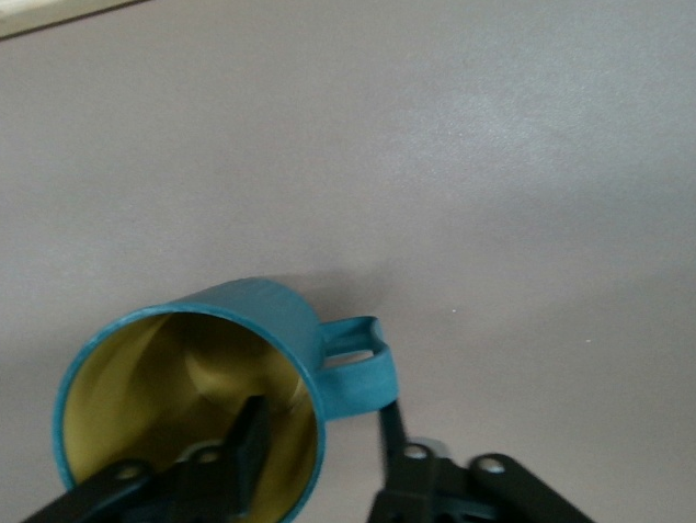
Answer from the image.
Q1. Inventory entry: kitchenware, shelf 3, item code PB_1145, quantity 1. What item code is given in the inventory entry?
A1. The item code is PB_1145.

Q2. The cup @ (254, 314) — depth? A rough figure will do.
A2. 13 centimeters

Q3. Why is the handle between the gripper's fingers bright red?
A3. It isn't red; it's blue.

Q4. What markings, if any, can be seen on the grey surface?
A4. The grey surface is mostly plain, with a few tiny white specks.

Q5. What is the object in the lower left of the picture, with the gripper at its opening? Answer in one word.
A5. Mug

